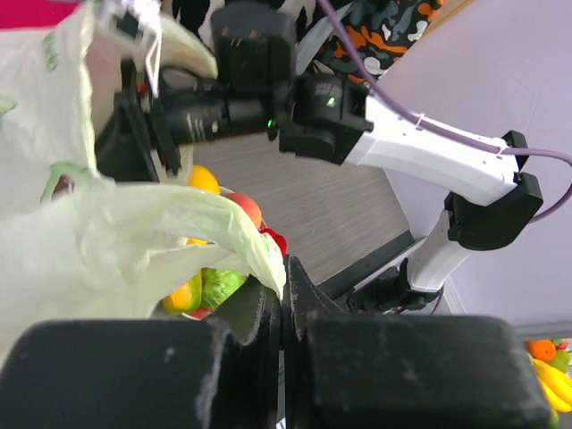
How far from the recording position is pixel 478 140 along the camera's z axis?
0.367m

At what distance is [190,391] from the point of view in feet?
0.099

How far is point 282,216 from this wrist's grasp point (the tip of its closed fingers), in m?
0.525

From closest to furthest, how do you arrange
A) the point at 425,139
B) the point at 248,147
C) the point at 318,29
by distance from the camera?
the point at 425,139 → the point at 318,29 → the point at 248,147

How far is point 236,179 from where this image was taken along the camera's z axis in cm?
63.4

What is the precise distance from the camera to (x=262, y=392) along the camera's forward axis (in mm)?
61

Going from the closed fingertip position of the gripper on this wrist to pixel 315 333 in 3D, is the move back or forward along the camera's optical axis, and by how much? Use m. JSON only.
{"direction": "back", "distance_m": 0.115}

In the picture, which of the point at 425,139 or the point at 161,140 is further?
the point at 425,139

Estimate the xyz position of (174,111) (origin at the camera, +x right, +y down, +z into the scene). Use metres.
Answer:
(-0.101, -0.094, 0.314)

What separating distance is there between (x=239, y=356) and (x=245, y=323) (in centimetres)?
3.2

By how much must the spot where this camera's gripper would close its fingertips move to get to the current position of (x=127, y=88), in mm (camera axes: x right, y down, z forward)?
(-122, -118, 125)

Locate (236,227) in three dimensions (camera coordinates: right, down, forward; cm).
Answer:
(-1.8, 0.4, 12.3)

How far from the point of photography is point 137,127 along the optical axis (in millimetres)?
291

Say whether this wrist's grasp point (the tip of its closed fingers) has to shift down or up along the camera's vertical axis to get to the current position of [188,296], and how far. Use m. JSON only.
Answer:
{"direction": "down", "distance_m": 0.081}

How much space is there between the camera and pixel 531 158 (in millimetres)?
762

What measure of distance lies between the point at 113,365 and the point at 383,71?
653 millimetres

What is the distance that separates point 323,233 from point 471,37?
555mm

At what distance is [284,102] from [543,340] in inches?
35.42

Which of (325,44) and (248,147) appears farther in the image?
(248,147)

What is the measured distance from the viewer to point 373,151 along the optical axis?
0.347 metres

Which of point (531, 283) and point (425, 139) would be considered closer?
point (425, 139)

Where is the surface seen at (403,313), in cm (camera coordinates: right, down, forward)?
(24.3, 20.2, 72.9)

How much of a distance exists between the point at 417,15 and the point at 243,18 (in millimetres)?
351

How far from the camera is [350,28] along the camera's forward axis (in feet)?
1.832

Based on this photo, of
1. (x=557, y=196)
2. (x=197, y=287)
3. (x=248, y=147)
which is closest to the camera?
(x=197, y=287)

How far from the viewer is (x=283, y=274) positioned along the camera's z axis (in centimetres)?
11.4

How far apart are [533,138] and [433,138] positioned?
0.557m
